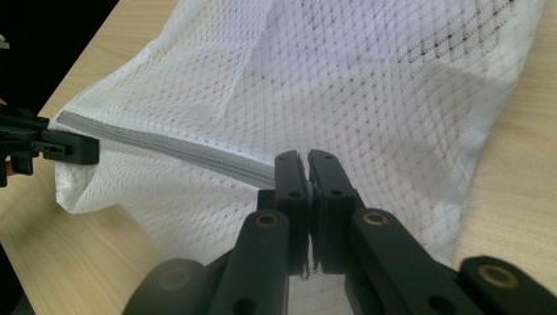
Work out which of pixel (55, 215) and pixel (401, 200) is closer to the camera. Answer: Looks like pixel (401, 200).
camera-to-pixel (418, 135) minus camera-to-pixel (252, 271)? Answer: Approximately 3.7 inches.
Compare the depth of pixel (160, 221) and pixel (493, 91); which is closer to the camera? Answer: The closer one is pixel (493, 91).
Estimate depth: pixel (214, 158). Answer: It's about 6.1 inches away.
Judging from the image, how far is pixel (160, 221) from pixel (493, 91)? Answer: ~7.7 inches
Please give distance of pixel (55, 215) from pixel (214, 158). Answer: About 9.8 inches, straight-line.
